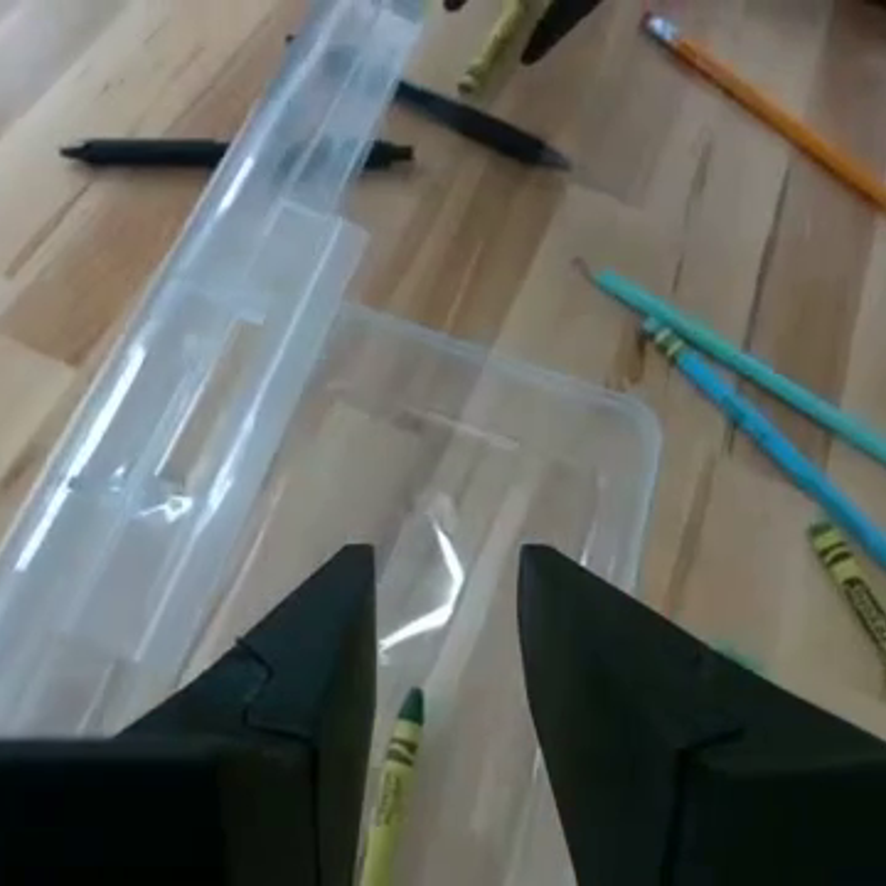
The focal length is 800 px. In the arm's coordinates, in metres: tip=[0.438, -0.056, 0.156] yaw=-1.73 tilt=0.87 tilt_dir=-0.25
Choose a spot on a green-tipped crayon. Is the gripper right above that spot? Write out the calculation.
Green-tipped crayon: pixel (390, 769)
Going straight down, the gripper lands at: (365, 759)
Offset right in the picture ≈ 0.008 m
Offset up in the picture ≈ -0.003 m
Picture right, in the arm's axes = (cos(yaw), sin(yaw)) = (cos(-1.73), sin(-1.73)) = (-0.159, -0.987)
Picture up, in the arm's axes = (-sin(yaw), cos(yaw)) = (0.987, -0.159)
Move = offset right × picture right + offset up × picture up = 0.008 × (-0.159, -0.987) + (-0.003) × (0.987, -0.159) = (-0.004, -0.007) m
New position = tip + move = (0.438, -0.056) + (-0.004, -0.007) = (0.434, -0.063) m
Length of the move = √((-0.004)² + (-0.007)²) = 0.008 m
Lined up (within 0.02 m)? 0.008 < 0.02, so yes
